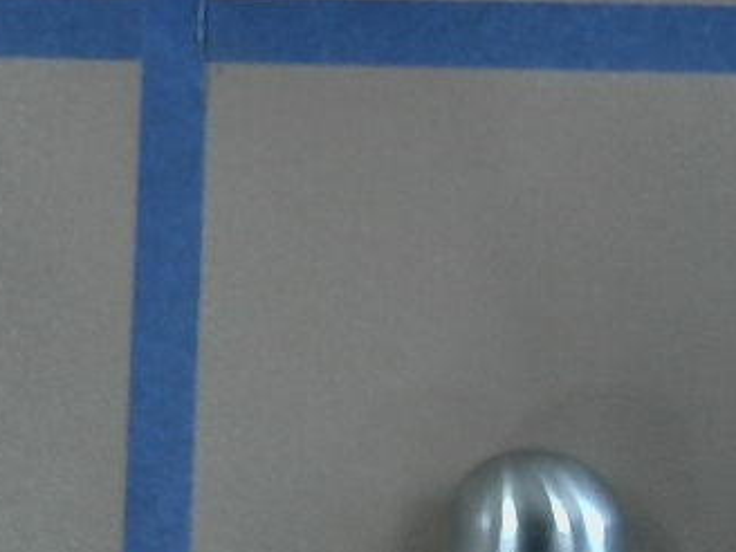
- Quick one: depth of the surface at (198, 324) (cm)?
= 15.5
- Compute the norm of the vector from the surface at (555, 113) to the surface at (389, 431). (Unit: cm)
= 5.3
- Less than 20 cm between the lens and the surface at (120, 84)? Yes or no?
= Yes
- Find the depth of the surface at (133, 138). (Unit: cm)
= 15.7
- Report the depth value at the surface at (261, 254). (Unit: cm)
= 15.5
